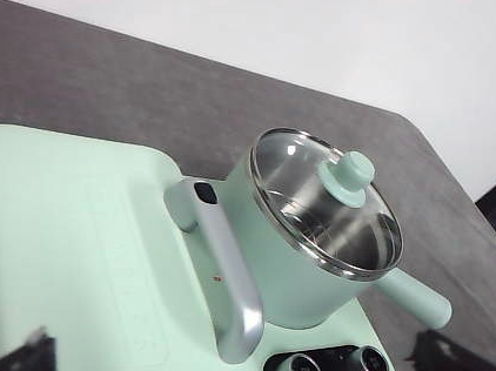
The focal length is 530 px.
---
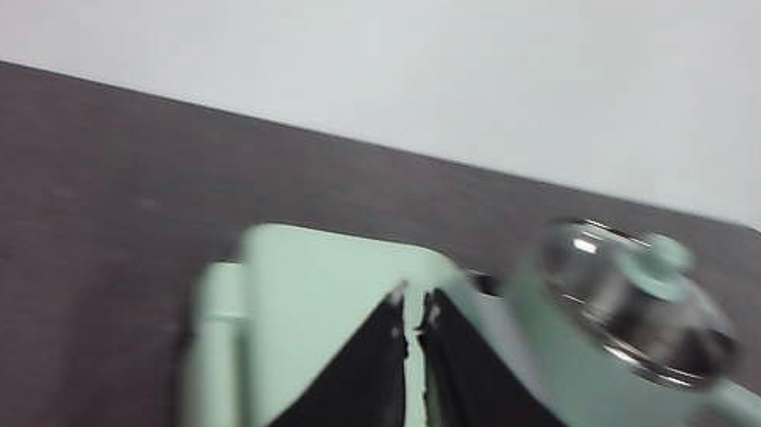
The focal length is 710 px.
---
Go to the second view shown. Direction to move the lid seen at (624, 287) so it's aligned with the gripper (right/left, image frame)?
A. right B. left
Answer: B.
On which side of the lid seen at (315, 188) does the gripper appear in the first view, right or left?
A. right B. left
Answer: B.
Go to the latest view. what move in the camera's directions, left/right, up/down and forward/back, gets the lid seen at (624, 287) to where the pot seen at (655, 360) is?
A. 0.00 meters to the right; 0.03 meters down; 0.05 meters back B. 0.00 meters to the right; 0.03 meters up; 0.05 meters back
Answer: A.
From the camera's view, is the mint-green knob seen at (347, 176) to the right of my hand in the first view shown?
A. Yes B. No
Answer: A.
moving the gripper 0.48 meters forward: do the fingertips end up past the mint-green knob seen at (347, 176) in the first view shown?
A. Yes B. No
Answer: A.
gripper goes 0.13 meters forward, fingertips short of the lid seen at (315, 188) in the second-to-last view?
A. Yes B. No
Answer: A.
